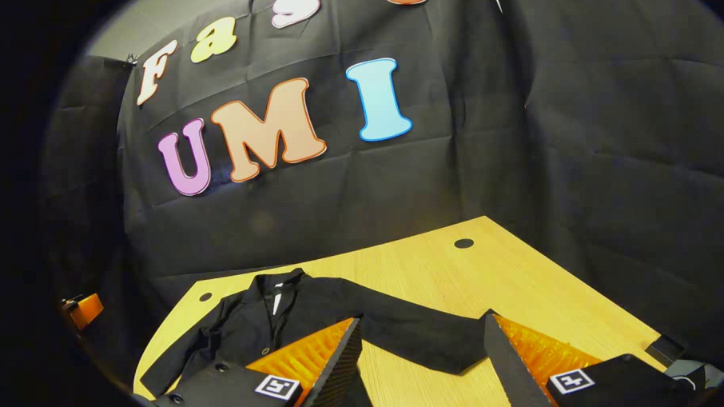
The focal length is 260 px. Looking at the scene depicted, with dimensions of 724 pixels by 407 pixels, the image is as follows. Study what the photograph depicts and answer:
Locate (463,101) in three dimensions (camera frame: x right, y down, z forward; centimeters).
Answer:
(31.3, -38.8, 76.5)

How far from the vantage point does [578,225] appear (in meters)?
0.678

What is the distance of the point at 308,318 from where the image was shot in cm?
48.8

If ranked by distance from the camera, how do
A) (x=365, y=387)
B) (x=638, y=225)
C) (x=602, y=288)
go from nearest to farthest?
1. (x=365, y=387)
2. (x=638, y=225)
3. (x=602, y=288)

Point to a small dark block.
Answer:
(663,349)

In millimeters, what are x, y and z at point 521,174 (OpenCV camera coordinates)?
(557, -130, 810)

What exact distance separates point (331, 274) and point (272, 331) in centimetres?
26.0

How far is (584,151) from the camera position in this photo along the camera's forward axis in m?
0.599

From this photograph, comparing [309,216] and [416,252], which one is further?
[309,216]

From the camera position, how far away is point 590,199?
0.615m

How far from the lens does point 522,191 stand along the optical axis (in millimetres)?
822

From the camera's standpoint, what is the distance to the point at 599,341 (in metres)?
0.210

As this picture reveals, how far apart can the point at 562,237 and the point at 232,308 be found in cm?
110.4

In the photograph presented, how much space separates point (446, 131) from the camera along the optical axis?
30.92 inches

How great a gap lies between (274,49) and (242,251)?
0.812m

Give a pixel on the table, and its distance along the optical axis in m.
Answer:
[468, 281], 0.502 m

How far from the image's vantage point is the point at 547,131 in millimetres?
722

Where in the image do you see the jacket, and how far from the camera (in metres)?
(268, 321), 0.490 metres

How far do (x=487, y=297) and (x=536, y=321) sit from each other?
0.399ft

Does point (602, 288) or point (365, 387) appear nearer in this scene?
point (365, 387)
